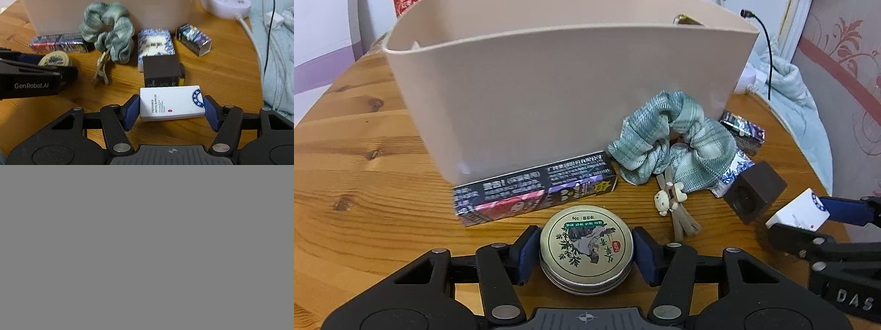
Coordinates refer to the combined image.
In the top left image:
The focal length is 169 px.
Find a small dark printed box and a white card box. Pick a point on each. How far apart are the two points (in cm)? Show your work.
Small dark printed box: at (193, 39), depth: about 23.2 cm
White card box: at (171, 103), depth: about 14.3 cm
Offset in the image plane: about 7.2 cm
Depth offset = 23.2 - 14.3 = 8.9 cm
Distance = sqrt(offset in the image plane^2 + depth offset^2) = sqrt(7.2^2 + 8.9^2) = 11.4 cm
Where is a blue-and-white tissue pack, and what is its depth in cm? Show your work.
Position in the image: (156, 43)
Opposite edges: (137, 50), (174, 50)
Size in pixels = 174 - 137 = 37 px
True size: about 4.7 cm
Distance = focal length * true size / size in pixels = 169 * 4.7 / 37 = 21.5 cm
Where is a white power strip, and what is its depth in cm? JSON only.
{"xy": [226, 3], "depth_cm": 31.2}
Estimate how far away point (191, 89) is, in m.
0.151
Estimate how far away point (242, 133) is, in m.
0.160
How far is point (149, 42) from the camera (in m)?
0.220
